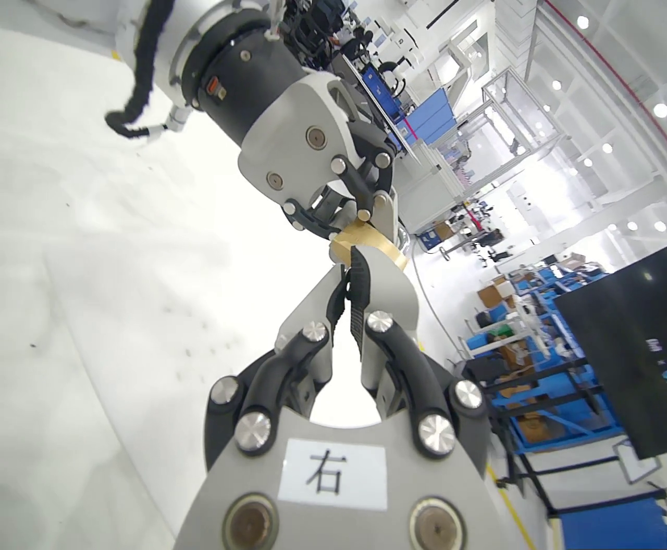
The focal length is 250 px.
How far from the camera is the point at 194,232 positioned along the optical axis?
0.321 metres

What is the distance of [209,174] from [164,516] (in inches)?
16.21

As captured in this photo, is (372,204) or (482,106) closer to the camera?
(372,204)

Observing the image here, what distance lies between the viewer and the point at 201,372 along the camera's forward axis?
0.815 feet

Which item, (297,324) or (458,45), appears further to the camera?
(458,45)

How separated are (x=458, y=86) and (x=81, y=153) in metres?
7.231

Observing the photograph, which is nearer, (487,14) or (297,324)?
(297,324)

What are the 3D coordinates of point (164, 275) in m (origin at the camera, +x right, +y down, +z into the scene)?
(-0.192, 0.015, 0.269)

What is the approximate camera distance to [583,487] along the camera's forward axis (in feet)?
6.471

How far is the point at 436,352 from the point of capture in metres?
2.254

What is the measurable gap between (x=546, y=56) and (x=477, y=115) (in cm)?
463.2

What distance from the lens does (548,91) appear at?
533.4cm

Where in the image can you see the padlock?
[370, 240]

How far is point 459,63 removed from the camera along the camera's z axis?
5441mm

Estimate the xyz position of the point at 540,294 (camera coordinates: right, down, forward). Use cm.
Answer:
(342.3, 54.2, 402.2)

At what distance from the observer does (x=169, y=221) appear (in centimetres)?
30.3

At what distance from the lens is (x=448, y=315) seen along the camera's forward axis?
2.964 m

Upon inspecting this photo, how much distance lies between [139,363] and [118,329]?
1.48 inches
